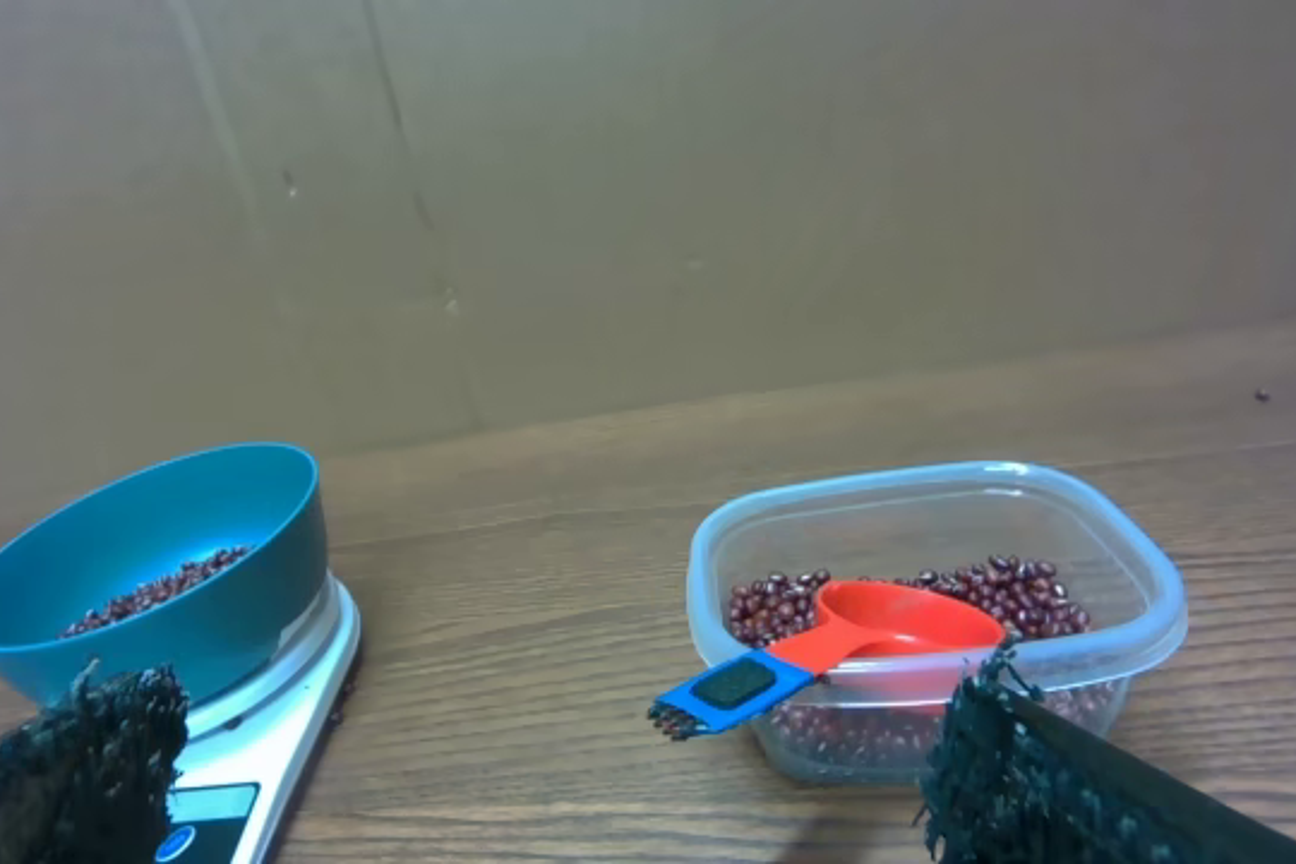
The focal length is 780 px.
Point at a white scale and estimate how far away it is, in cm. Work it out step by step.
Position in the image: (255, 730)
Edges: (210, 702), (313, 749)
Apparent size = sqrt((313 - 210)^2 + (749 - 702)^2) = 113 px
True size ≈ 5.2 cm
Depth = focal length * true size / apparent size = 780 * 5.2 / 113 = 35.9 cm
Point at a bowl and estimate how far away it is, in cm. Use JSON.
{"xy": [229, 495], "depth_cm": 44.7}
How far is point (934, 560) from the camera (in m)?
0.340
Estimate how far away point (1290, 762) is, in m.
0.262
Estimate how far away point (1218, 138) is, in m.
0.502
